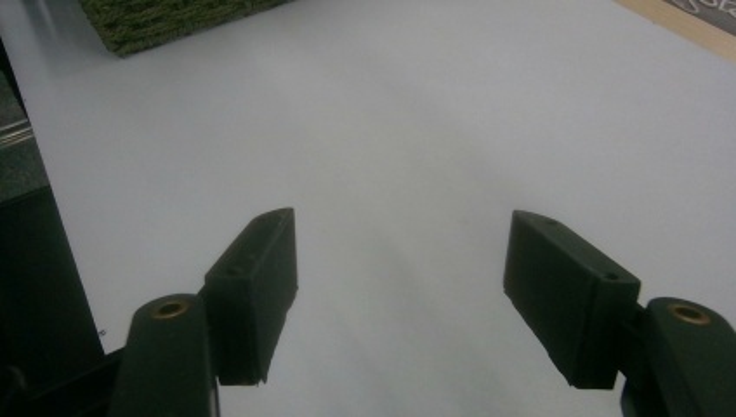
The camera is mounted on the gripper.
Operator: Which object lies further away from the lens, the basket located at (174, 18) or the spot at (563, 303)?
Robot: the basket located at (174, 18)
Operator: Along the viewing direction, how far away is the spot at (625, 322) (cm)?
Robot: 6.8 centimetres
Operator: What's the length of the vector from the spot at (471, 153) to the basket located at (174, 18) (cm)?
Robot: 25.7 centimetres
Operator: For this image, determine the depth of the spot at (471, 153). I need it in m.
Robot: 0.257 metres
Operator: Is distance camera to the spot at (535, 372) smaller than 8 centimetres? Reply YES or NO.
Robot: NO
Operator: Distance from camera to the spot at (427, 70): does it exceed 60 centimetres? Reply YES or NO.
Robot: NO
